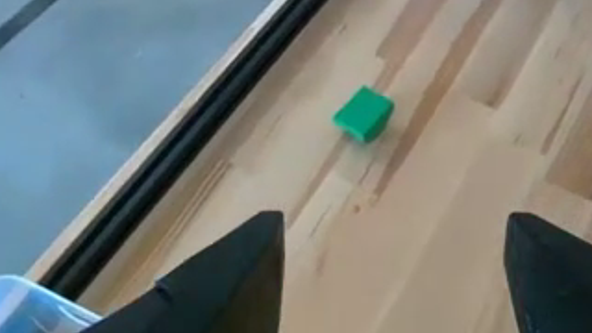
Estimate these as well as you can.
From the viewpoint of this photo, the surface at (102,17) is 1881 mm away.
As far as I can tell, the surface at (56,4) is 1940 mm from the camera.
The scene depth at the surface at (184,291) is 75 mm.
Relative to the camera, the surface at (333,272) sits at a depth of 405 mm.
